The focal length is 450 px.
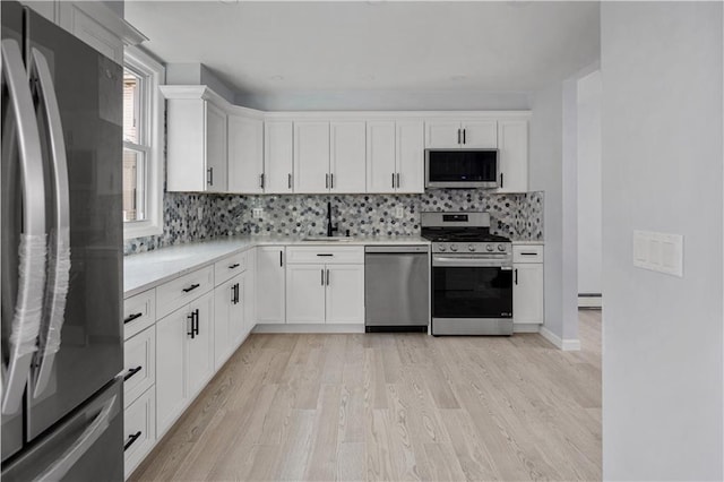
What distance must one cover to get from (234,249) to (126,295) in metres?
1.77

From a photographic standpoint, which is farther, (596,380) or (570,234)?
(570,234)

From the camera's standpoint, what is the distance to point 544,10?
2.83 meters

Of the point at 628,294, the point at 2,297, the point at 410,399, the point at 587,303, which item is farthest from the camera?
the point at 587,303

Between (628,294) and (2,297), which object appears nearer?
(2,297)

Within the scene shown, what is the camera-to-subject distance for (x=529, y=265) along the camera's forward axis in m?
4.36

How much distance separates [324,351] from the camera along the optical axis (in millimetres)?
3848

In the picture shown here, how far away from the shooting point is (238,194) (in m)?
4.74

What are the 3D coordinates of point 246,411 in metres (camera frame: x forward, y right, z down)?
(2.67, -0.68, 1.00)

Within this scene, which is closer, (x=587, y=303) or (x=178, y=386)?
(x=178, y=386)

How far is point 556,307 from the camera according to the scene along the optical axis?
13.5 feet

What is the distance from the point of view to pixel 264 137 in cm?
461

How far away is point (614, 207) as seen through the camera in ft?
5.41

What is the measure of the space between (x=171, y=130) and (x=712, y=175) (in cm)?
370

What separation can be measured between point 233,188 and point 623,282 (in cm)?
374

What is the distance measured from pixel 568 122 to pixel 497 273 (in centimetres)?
146

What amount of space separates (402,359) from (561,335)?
1.46m

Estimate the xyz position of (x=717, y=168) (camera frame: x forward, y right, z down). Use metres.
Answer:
(1.18, 0.92, -0.19)

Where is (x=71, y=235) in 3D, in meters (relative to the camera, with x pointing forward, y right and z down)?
(1.16, -0.74, -0.01)

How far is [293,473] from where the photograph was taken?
6.65ft

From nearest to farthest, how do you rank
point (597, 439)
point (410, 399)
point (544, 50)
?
1. point (597, 439)
2. point (410, 399)
3. point (544, 50)

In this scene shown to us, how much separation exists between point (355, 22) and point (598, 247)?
437 cm

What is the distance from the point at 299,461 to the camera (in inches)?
84.0
